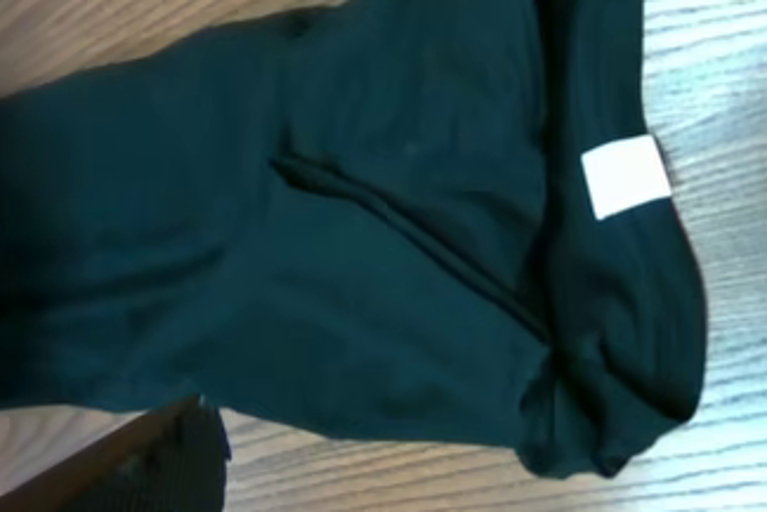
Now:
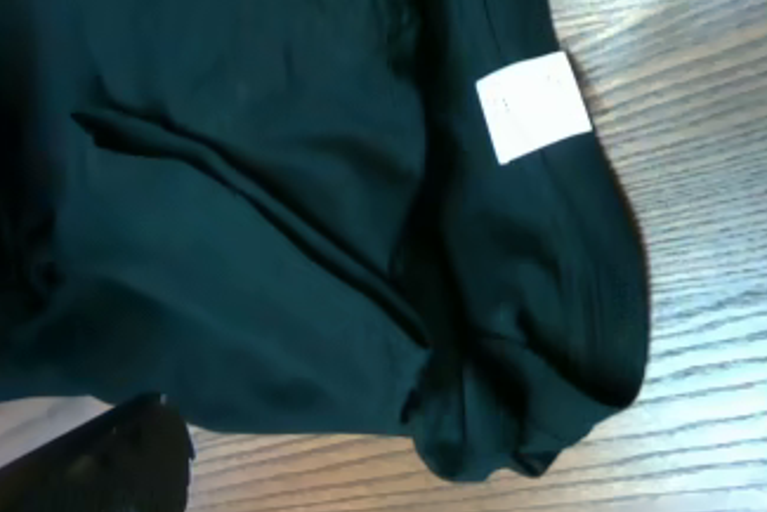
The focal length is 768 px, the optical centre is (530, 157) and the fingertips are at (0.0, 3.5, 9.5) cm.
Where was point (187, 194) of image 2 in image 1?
[351, 228]
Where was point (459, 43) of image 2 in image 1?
[572, 125]
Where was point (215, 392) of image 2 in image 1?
[335, 403]
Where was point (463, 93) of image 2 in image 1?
[572, 162]
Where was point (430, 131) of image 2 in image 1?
[549, 189]
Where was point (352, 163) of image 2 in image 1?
[488, 210]
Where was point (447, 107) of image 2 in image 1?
[558, 173]
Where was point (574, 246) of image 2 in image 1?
[649, 288]
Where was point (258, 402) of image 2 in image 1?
[376, 411]
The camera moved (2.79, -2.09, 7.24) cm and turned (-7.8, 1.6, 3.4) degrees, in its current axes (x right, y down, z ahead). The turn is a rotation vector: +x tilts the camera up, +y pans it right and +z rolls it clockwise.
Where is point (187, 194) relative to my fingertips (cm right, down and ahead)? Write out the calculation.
Same point in image 1: (351, 228)
Lens distortion: small
With the camera's turn undone = (351, 228) rotated by (7.8, -1.6, -3.4) degrees = (330, 135)
Shift in x = 330 - 187 = 143 px
Pixels from centre = 330 - 530 = -200 px
Depth = (focal length · move right - pixels from centre · move ahead) / shift = (768 · 2.79 - (-200) · 7.24) / 143 = (2142.72 - (-1448)) / 143 = 3590.72 / 143 = 25.1 cm
Right of the camera = (x - centre x) · depth / focal length = (187 - 530) · 25.1 / 768 = -11.2 cm
Down from the camera = (y - centre y) · depth / focal length = (194 - 157) · 25.1 / 768 = 1.2 cm
From the fingertips = (right, down, depth) - fingertips = (-11.2, 1.2, 25.1) - (0.0, 3.5, 9.5) = (-11.2, -2.3, 15.6) cm
Would the fingertips close on that exact spot? no
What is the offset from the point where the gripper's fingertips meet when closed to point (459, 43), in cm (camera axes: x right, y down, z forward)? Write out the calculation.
Same point in image 1: (572, 125)
Lens distortion: small
With the camera's turn undone = (572, 125) rotated by (7.8, -1.6, -3.4) degrees = (546, 17)
Shift in x = 546 - 459 = 87 px
Pixels from centre = 546 - 530 = 16 px
Depth = (focal length · move right - pixels from centre · move ahead) / shift = (768 · 2.79 - 16 · 7.24) / 87 = (2142.72 - 115.84) / 87 = 2026.88 / 87 = 23.3 cm
Right of the camera = (x - centre x) · depth / focal length = (459 - 530) · 23.3 / 768 = -2.2 cm
Down from the camera = (y - centre y) · depth / focal length = (43 - 157) · 23.3 / 768 = -3.5 cm
From the fingertips = (right, down, depth) - fingertips = (-2.2, -3.5, 23.3) - (0.0, 3.5, 9.5) = (-2.2, -7.0, 13.8) cm
Would the fingertips close on that exact spot? no
